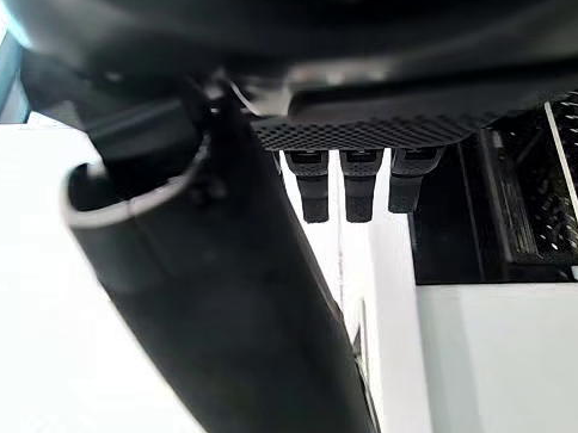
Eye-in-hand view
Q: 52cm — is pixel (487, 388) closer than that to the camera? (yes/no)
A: yes
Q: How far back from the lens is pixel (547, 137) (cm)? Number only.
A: 44.1
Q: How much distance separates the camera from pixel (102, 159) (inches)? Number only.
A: 2.3
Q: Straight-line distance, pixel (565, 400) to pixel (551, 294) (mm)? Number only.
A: 99
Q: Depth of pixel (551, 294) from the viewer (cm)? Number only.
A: 32.8
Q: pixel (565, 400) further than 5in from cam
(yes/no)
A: yes
